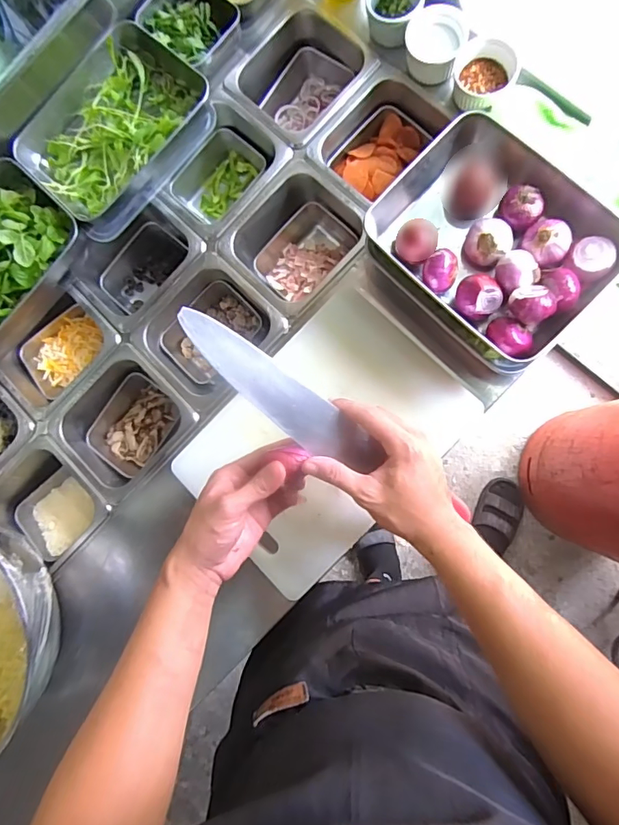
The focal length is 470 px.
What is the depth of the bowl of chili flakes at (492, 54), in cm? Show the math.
Edges: (485, 38), (485, 110)
Real span ≈ 9.4 cm
Apparent span = 110 − 38 = 72 px
Depth = focal length × real span / apparent span = 470 × 9.4 / 72 = 61.4 cm
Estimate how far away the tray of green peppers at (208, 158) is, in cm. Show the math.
Edges: (259, 122), (175, 213)
Real span ≈ 18.8 cm
Apparent span = √((259 − 175)² + (213 − 122)²) = 124 px
Depth = focal length × real span / apparent span = 470 × 18.8 / 124 = 71.3 cm
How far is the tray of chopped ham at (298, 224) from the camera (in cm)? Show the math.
Edges: (347, 200), (259, 292)
Real span ≈ 18.5 cm
Apparent span = √((347 − 259)² + (292 − 200)²) = 127 px
Depth = focal length × real span / apparent span = 470 × 18.5 / 127 = 68.5 cm
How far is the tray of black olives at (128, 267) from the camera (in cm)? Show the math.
Edges: (170, 211), (88, 301)
Real span ≈ 18.7 cm
Apparent span = √((170 − 88)² + (301 − 211)²) = 122 px
Depth = focal length × real span / apparent span = 470 × 18.7 / 122 = 72.0 cm
